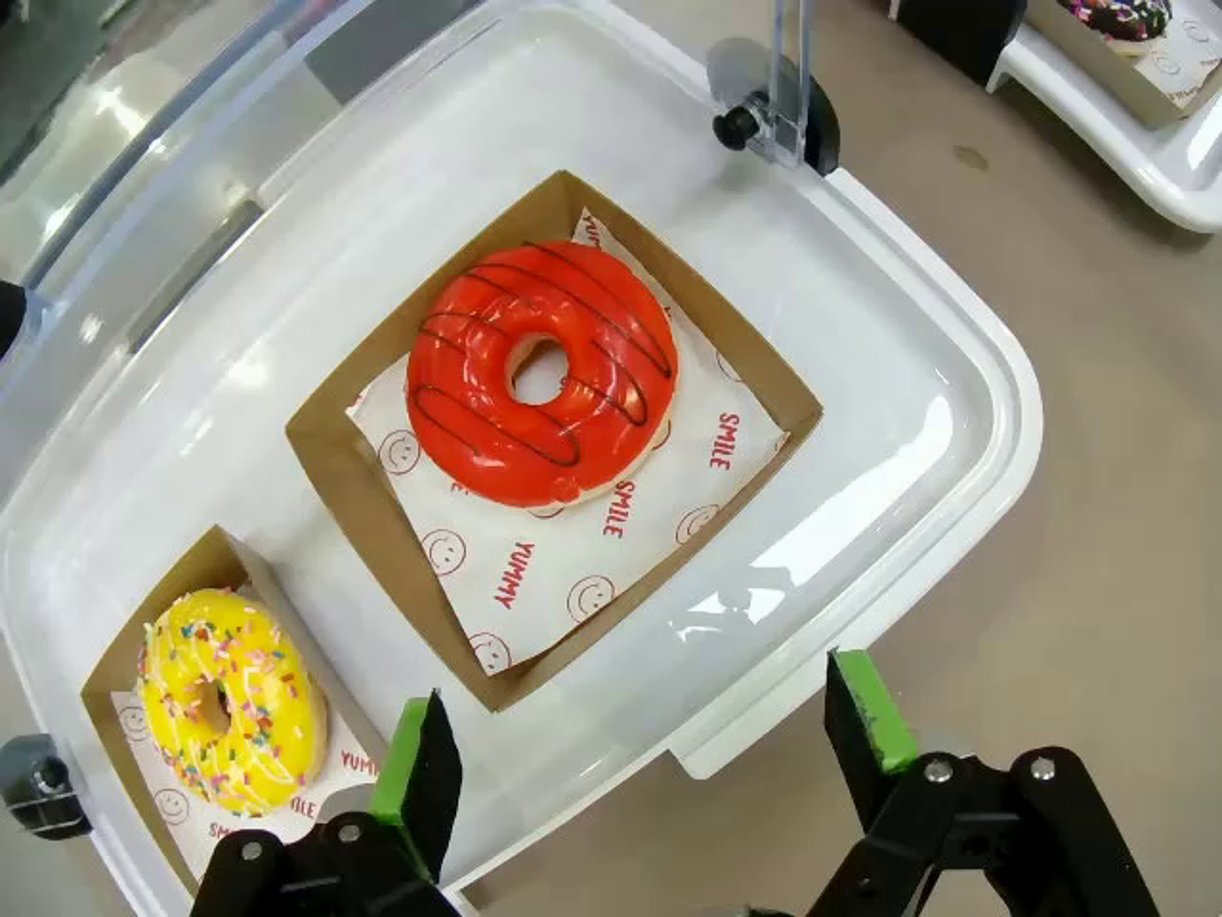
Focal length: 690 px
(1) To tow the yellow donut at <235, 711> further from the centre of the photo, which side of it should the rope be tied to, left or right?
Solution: left
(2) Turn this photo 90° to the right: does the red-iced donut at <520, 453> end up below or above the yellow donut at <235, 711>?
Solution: below
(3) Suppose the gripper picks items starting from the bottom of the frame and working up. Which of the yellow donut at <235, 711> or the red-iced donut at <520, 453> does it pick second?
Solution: the red-iced donut
